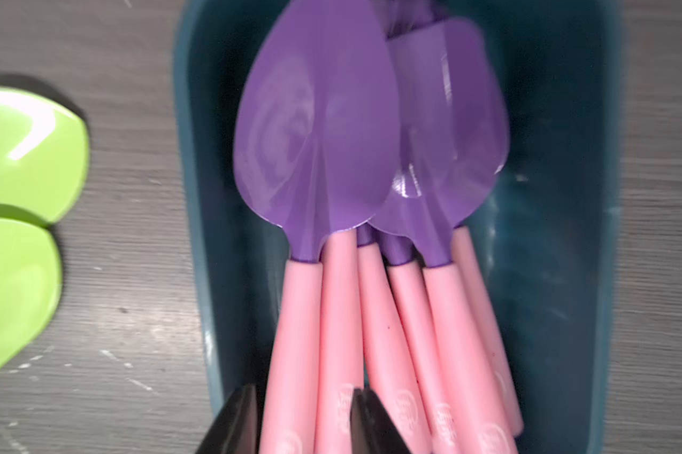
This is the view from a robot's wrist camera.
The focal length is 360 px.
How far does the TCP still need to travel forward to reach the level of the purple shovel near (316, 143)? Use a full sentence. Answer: The purple shovel near (316, 143) lies ahead of the gripper tips, along the gripper axis, by 8.5 cm.
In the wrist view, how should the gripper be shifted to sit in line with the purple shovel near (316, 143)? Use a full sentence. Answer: To point right at the purple shovel near (316, 143), I need to shift 0.1 cm right and 4.0 cm up.
